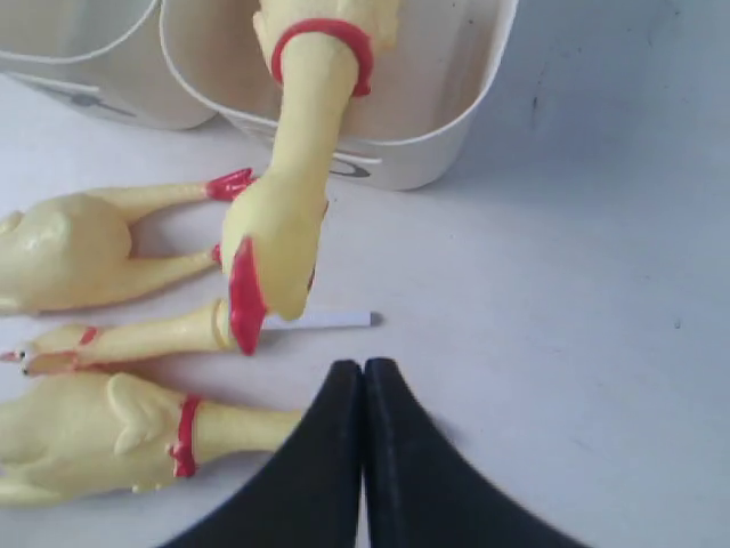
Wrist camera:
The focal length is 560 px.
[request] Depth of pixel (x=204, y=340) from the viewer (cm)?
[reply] I'd estimate 38.2 centimetres.
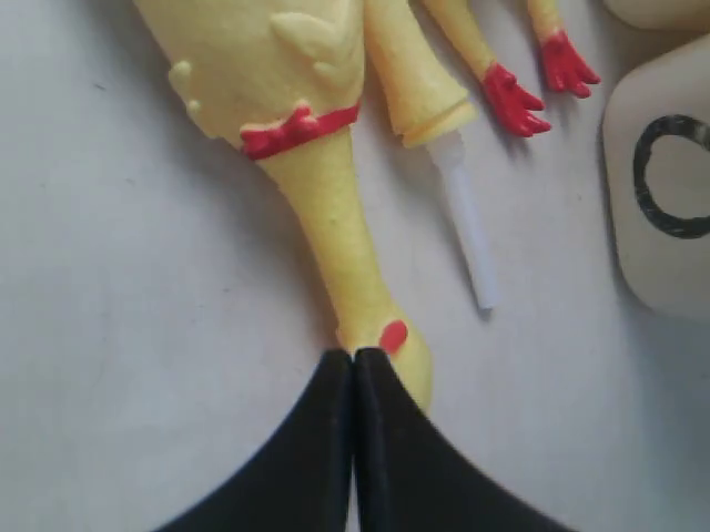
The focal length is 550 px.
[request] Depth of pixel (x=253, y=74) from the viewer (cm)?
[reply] I'd estimate 19.7 centimetres.
